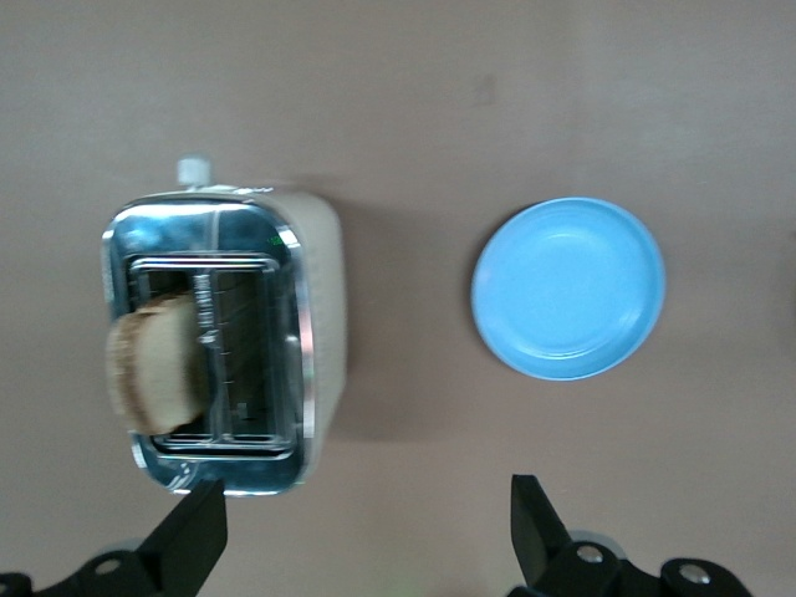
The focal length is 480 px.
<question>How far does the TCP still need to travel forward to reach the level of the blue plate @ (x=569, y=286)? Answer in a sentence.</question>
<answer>I'd say 36 centimetres.</answer>
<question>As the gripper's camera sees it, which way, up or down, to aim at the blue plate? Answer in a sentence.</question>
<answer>Camera frame says up.</answer>
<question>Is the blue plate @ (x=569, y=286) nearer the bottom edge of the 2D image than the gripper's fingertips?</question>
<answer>No.</answer>
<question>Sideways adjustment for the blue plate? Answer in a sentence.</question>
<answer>It's 19 centimetres right.</answer>
